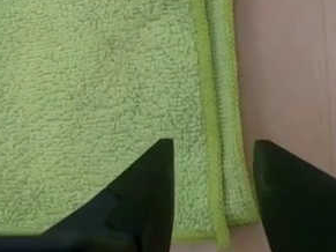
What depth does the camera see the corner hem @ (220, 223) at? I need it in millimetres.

156

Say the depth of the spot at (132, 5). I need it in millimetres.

176

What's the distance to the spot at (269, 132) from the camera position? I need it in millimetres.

151

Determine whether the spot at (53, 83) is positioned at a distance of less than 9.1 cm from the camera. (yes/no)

No.

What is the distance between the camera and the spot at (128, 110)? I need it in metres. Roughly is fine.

0.17

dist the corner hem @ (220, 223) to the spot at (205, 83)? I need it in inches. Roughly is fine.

2

